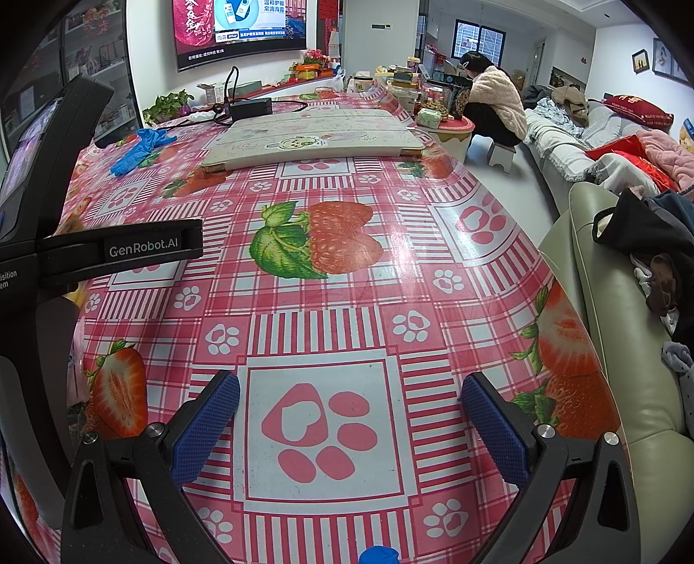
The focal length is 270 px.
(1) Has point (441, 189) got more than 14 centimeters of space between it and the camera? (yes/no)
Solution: yes
